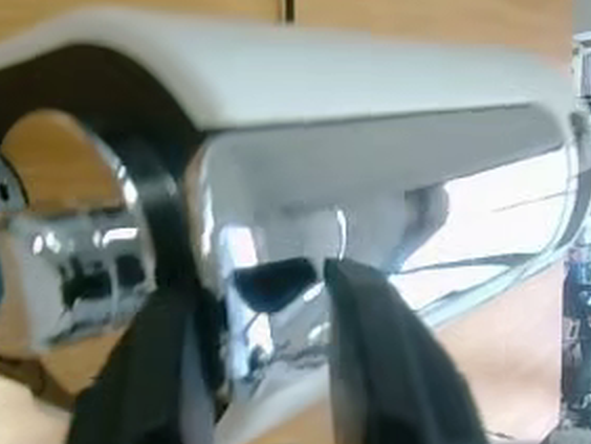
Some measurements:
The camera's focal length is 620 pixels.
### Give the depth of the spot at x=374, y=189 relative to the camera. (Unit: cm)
The camera is 13.6 centimetres from the spot at x=374, y=189.

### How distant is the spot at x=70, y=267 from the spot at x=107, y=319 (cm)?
Close to 1.3 centimetres.

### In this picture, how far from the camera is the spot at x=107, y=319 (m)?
It's about 0.120 metres away.

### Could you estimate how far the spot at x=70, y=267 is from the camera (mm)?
115 millimetres from the camera.

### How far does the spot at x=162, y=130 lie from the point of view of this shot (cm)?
About 11.7 centimetres.

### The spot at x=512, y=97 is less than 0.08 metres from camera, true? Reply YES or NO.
NO

